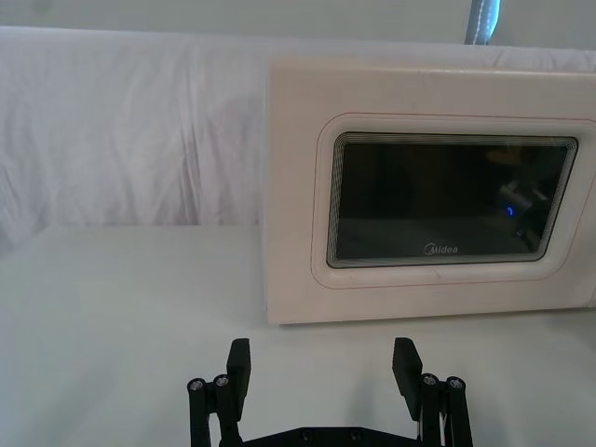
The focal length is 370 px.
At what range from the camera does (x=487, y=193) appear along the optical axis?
1.136 ft

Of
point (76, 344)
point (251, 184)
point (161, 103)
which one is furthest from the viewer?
point (251, 184)

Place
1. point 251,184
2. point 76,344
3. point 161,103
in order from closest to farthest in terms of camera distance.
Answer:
point 76,344
point 161,103
point 251,184

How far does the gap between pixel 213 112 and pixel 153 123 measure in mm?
105

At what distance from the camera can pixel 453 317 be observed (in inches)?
16.01

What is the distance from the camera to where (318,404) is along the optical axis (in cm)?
30.1

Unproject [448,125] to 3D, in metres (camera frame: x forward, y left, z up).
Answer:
(0.306, -0.123, 0.083)

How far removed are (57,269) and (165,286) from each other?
15.9 cm

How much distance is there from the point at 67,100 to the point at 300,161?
1.688 feet

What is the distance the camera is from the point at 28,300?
1.389ft

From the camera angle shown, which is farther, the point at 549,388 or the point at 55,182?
the point at 55,182

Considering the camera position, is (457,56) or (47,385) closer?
(47,385)

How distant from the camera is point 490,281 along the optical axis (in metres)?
0.382

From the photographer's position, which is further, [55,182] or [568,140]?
[55,182]

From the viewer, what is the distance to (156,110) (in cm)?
62.4

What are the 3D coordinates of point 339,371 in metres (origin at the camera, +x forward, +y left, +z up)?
(0.334, -0.035, -0.133)

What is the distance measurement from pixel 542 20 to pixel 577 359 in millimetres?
874

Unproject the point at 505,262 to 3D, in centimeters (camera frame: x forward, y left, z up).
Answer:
(38.3, -21.4, -4.0)

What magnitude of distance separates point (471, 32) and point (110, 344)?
0.963 meters

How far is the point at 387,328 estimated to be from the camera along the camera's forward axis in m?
0.388

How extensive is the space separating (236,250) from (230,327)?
0.186m

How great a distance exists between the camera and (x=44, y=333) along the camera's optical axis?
373mm

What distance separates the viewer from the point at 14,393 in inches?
12.01
